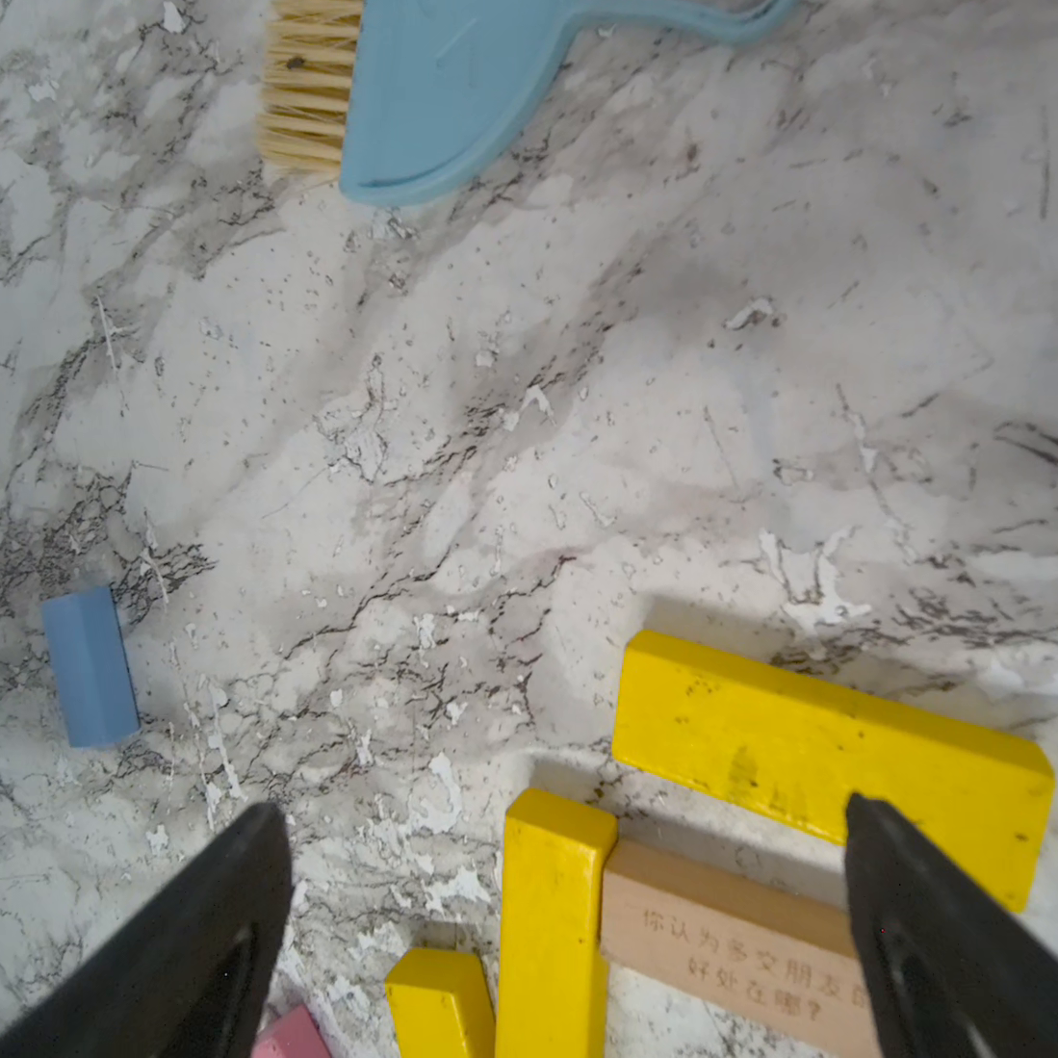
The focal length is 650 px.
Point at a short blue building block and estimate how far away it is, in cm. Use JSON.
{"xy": [79, 618], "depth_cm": 26.7}
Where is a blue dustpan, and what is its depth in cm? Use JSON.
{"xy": [483, 1], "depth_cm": 17.6}
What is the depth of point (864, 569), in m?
0.152
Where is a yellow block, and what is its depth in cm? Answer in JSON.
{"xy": [766, 738], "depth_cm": 15.2}
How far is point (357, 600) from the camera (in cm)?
22.0
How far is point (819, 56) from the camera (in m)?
0.147
